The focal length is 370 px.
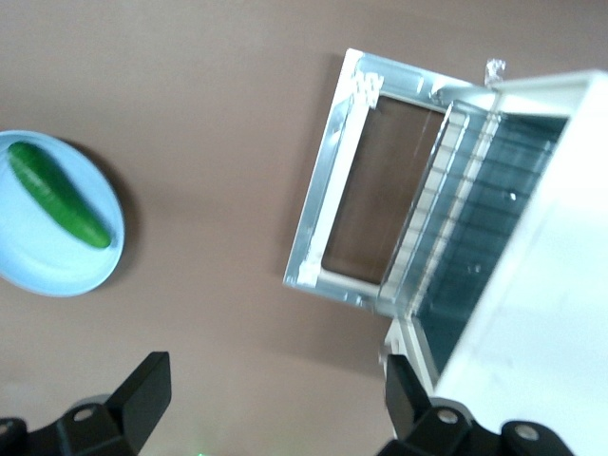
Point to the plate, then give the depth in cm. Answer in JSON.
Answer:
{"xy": [38, 256], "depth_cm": 52.0}

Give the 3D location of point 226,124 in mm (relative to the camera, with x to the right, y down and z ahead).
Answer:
(-99, -126, 445)

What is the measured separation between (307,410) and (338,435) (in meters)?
0.07

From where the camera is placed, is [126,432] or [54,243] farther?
[54,243]

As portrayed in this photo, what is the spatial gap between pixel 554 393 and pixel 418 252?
0.653ft

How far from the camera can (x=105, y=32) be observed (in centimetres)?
41.6

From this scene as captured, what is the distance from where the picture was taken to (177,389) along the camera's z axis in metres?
0.59

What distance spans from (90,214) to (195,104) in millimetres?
202

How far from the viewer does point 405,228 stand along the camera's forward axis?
450 mm

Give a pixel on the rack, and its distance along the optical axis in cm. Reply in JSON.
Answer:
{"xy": [475, 209], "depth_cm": 42.7}

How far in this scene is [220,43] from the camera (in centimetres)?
41.4

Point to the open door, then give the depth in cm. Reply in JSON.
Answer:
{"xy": [328, 190], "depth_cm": 44.1}

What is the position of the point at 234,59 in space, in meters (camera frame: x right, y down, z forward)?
(-0.085, -0.195, 0.419)

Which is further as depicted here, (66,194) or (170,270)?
(170,270)

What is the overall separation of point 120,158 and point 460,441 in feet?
1.61

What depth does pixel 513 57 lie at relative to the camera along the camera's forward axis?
40.4 centimetres

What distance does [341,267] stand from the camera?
1.661ft

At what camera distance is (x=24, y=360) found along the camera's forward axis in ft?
1.95

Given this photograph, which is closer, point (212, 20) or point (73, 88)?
point (212, 20)

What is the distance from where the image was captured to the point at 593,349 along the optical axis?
0.28 metres
